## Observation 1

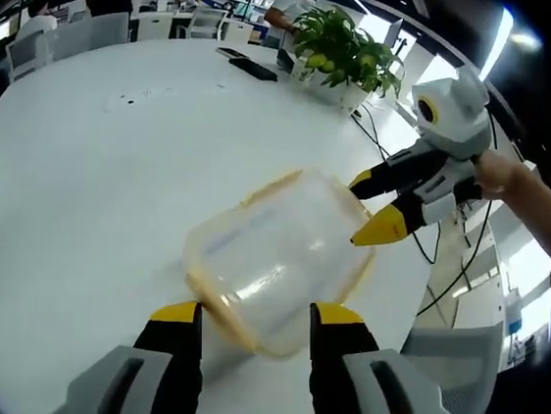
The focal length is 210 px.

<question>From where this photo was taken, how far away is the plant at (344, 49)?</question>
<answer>44.4 cm</answer>
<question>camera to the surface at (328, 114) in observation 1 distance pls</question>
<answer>55.1 cm</answer>
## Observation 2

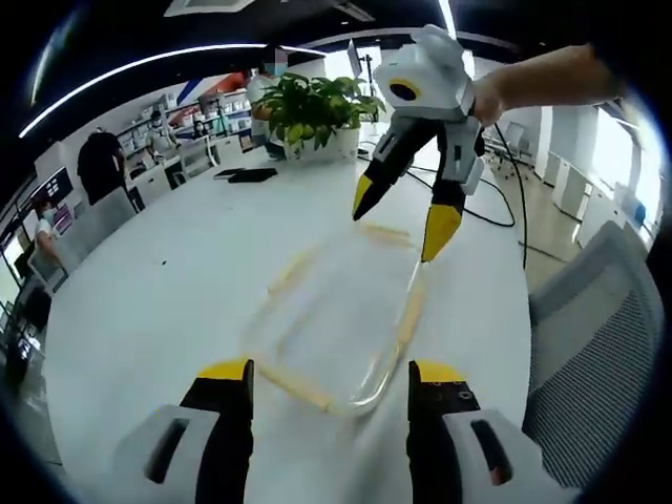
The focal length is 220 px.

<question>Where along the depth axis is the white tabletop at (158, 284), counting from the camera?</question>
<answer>29.9 cm</answer>
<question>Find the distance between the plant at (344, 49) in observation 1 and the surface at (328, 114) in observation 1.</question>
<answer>21.4 cm</answer>
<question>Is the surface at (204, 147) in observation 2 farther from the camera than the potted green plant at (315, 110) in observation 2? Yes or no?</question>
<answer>yes</answer>
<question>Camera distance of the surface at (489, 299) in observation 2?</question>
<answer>22.5 cm</answer>
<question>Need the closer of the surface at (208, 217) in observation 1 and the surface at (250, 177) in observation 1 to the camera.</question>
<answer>the surface at (208, 217) in observation 1</answer>
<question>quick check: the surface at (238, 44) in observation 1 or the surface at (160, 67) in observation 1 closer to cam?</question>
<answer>the surface at (160, 67) in observation 1</answer>
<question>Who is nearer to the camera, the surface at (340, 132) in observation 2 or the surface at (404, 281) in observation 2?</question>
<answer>the surface at (404, 281) in observation 2</answer>
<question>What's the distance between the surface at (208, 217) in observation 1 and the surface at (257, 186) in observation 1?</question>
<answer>8.1 cm</answer>
